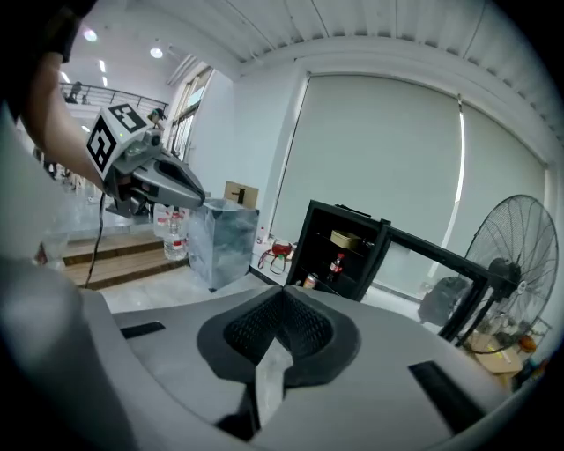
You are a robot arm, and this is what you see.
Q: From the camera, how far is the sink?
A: no sink in this image
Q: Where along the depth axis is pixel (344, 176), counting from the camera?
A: 48.3 in
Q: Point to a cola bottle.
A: (337, 265)
